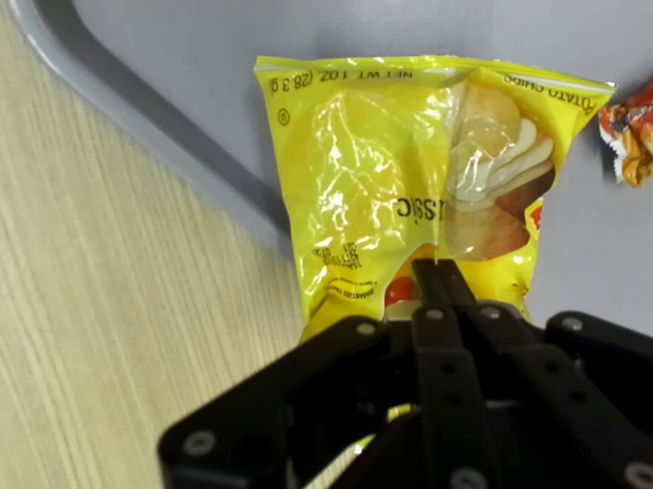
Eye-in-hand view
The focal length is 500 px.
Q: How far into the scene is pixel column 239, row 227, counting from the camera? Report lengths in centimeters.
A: Approx. 25.7 centimeters.
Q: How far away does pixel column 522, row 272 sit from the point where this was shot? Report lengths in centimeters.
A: Approx. 16.9 centimeters.
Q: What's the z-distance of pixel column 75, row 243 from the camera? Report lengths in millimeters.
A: Approx. 253 millimeters.
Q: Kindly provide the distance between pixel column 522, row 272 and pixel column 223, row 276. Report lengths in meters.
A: Approx. 0.155 meters.
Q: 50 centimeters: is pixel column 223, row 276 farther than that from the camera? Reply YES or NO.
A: NO.
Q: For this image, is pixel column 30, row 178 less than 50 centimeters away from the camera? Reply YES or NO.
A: YES.
